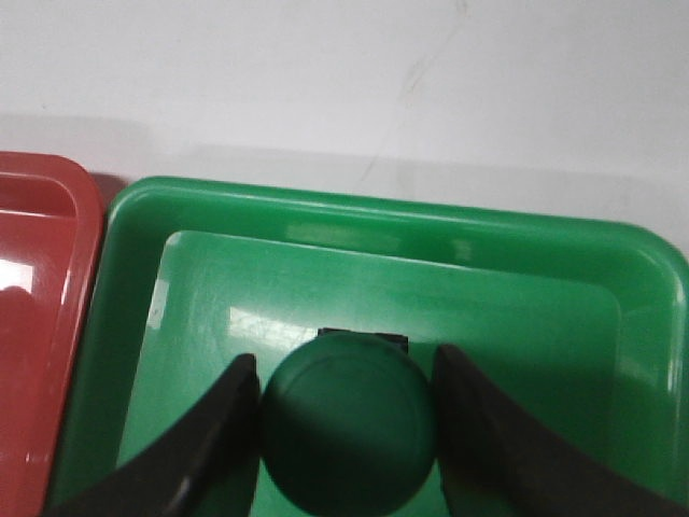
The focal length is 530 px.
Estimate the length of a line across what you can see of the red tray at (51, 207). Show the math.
Actual size ≈ 14.3 cm
Edge pixels: (51, 156), (51, 464)
Size in the image = 464 - 156 = 308 px
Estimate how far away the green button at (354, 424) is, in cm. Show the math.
Actual size ≈ 3.4 cm
Edge pixels: (262, 424), (434, 424)
Size in the image = 434 - 262 = 172 px
Distance = focal length * actual size / size in the image = 530 * 3.4 / 172 = 10.5 cm
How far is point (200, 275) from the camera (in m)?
0.26
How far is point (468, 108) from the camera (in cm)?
24.9
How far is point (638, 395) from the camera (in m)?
0.20
